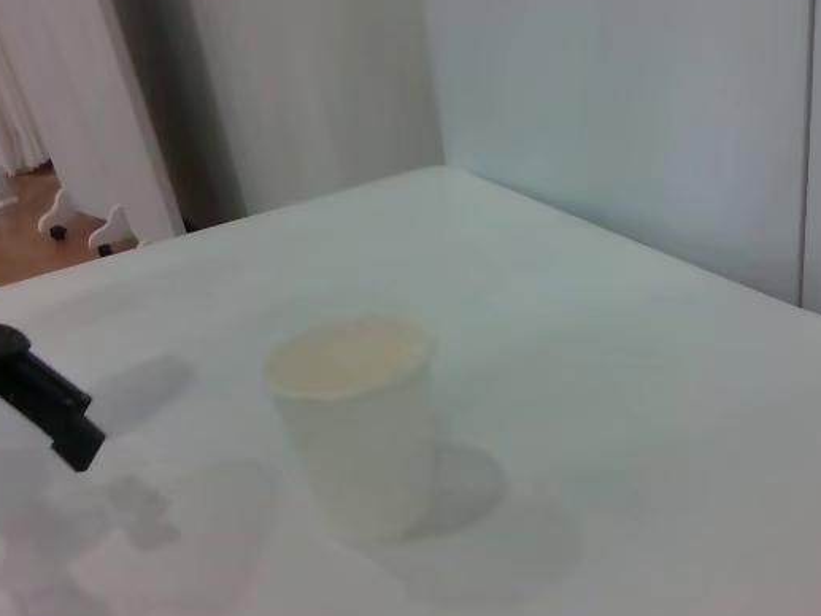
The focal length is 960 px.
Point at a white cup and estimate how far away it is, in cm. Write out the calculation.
Pixel: (350, 383)
Endpoints: (337, 323), (406, 532)
Apparent size = √((406 − 337)² + (532 − 323)²) = 220 px
Actual size ≈ 9.8 cm
Depth = focal length × actual size / apparent size = 960 × 9.8 / 220 = 42.8 cm
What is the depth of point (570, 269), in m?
0.654
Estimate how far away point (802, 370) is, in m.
0.507
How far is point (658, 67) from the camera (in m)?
0.608
